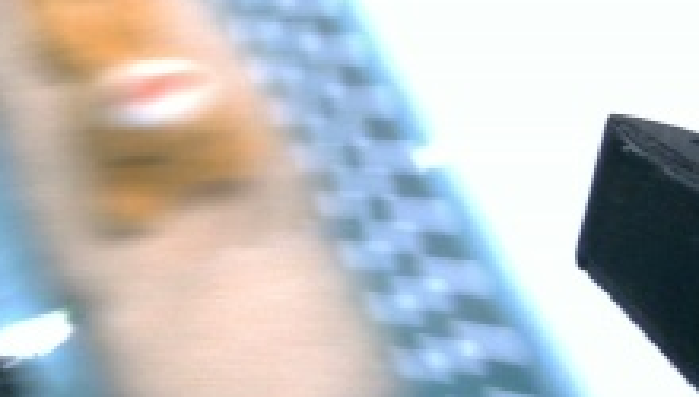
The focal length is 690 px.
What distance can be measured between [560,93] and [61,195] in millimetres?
190

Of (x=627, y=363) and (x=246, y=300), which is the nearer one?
(x=246, y=300)

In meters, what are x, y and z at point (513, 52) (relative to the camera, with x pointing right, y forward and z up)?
(0.062, 0.280, 0.057)

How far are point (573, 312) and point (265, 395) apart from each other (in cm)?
11.1

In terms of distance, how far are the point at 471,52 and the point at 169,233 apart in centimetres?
14.1

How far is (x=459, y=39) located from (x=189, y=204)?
0.430 feet

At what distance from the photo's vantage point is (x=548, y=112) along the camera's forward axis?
10.79 inches

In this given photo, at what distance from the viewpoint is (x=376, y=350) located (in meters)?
0.206

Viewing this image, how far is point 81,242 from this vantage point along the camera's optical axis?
18.7 centimetres

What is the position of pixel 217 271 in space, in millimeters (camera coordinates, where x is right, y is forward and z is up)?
(-39, 198, -21)

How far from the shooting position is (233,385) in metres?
0.189

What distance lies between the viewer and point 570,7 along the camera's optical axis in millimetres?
299

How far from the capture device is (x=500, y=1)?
289mm

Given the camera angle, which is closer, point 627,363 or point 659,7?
point 627,363

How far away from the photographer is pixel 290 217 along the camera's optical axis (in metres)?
0.211

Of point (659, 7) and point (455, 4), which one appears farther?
point (659, 7)

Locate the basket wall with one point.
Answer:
(382, 176)

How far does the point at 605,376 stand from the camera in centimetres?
24.0
